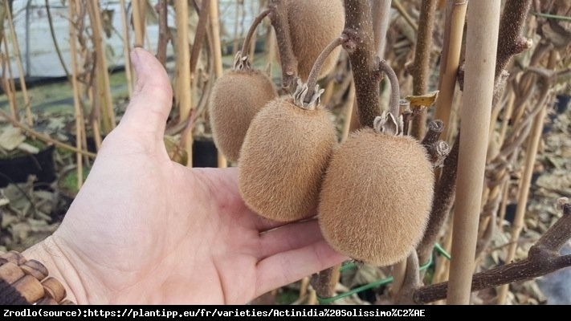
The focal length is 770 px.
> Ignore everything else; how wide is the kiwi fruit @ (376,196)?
~2.2 inches
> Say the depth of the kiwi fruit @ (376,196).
~15.1 inches
